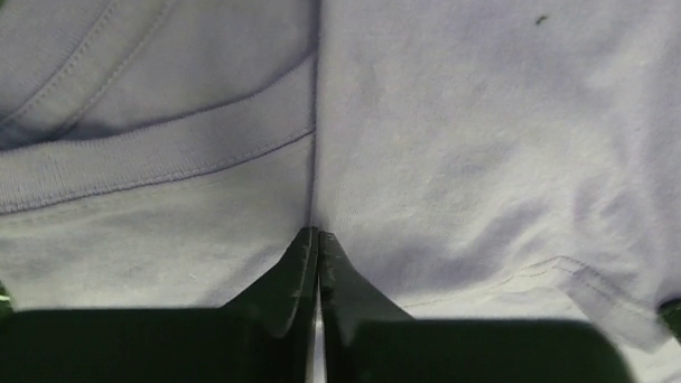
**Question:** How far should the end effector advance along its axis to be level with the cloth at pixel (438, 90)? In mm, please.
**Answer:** around 20 mm

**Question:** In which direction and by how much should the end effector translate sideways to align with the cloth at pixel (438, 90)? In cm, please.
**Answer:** right: 3.4 cm

